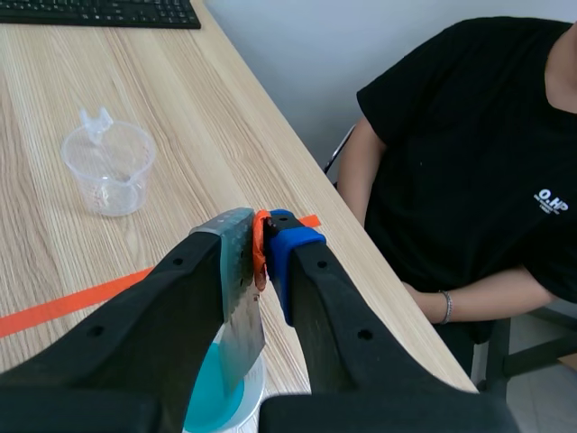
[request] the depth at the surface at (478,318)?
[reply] Approximately 65.0cm
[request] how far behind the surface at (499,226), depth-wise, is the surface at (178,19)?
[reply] Approximately 10.9cm
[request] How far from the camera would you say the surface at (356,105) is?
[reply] Approximately 95.0cm
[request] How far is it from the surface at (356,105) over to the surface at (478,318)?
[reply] Approximately 59.8cm
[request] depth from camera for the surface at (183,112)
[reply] Approximately 57.7cm
